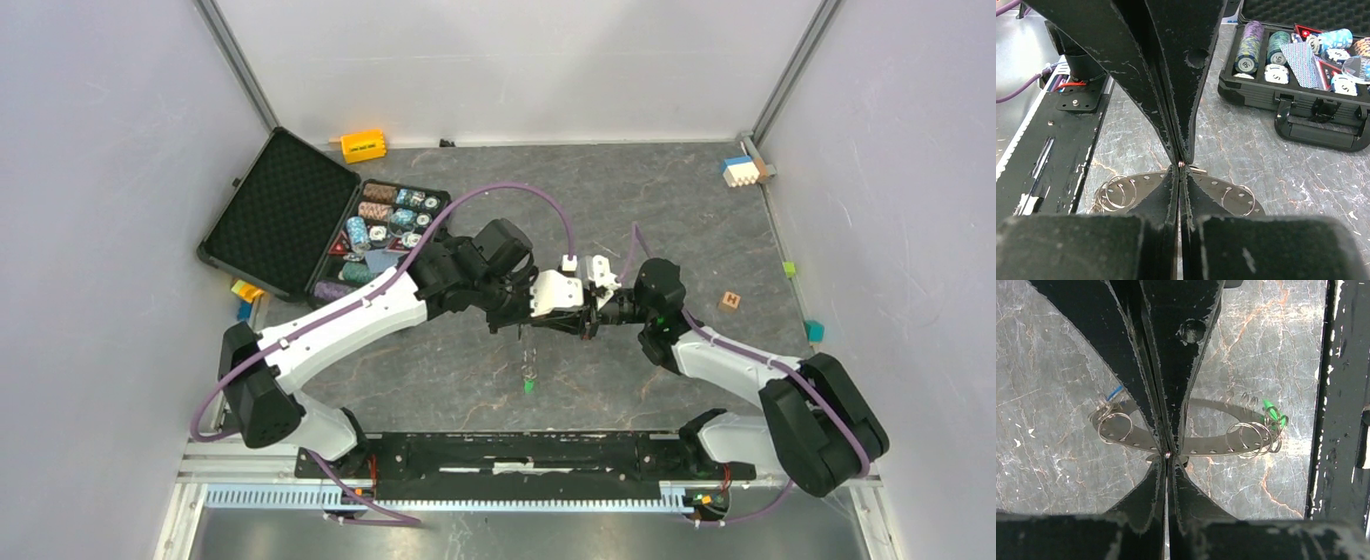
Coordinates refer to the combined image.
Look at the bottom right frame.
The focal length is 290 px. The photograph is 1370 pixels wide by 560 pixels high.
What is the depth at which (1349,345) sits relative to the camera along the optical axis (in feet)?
0.975

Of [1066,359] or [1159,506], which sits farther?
[1066,359]

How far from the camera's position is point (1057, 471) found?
1.143 ft

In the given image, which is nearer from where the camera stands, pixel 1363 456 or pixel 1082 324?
pixel 1082 324

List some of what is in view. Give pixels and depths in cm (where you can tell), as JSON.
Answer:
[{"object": "blue key", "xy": [1115, 392], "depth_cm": 32.3}, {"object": "green key", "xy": [1272, 412], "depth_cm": 31.4}, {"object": "keyring", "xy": [1216, 442]}]

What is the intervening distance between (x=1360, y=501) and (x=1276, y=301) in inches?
9.39

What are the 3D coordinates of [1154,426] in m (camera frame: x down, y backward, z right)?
(0.002, -0.116, -0.012)

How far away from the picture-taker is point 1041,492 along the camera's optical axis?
1.166ft

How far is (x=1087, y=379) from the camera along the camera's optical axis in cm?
32.4

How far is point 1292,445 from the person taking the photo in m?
0.320

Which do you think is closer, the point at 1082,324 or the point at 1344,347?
the point at 1082,324

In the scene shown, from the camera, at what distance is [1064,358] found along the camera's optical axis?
322 millimetres

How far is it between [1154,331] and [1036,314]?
29.9cm

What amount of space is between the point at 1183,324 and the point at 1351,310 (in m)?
0.284

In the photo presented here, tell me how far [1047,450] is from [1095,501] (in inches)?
3.42

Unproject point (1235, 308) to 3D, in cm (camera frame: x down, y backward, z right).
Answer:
(-11.5, -29.9, 5.4)

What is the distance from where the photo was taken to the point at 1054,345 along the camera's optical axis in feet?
1.050

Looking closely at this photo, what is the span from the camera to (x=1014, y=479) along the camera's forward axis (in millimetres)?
355
